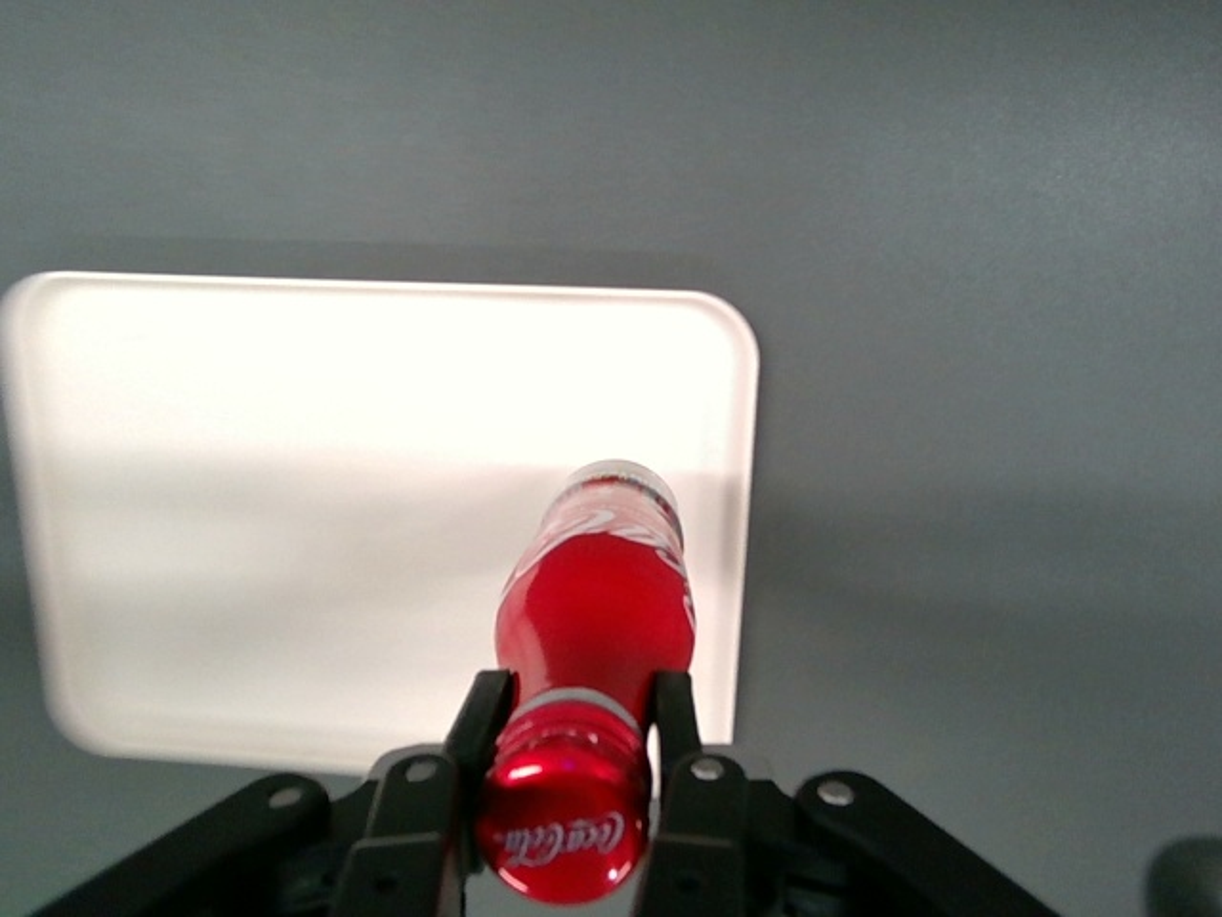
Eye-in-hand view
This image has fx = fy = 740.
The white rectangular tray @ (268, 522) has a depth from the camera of 40 cm.
